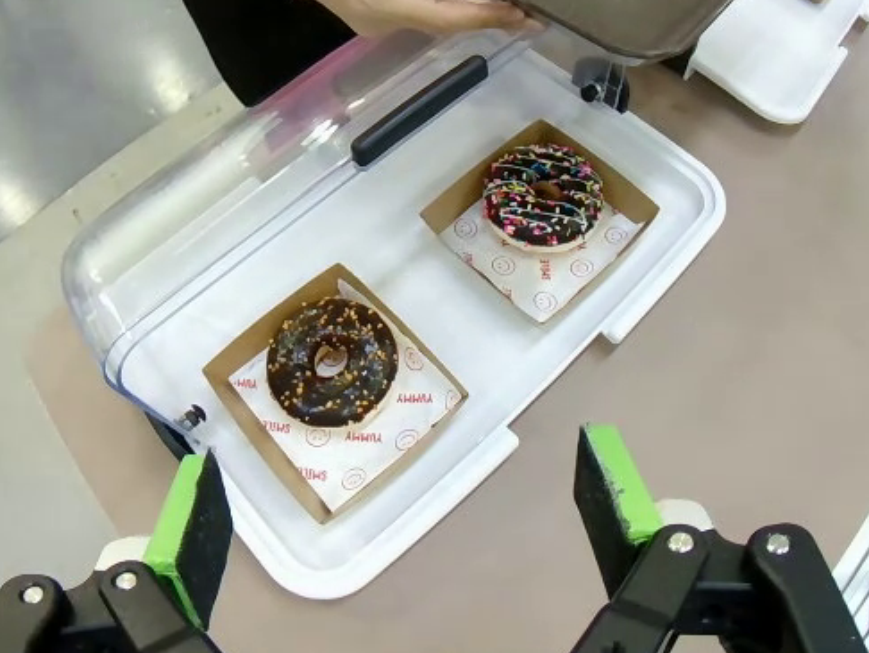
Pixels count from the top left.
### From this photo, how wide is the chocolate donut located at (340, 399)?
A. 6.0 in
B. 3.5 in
B.

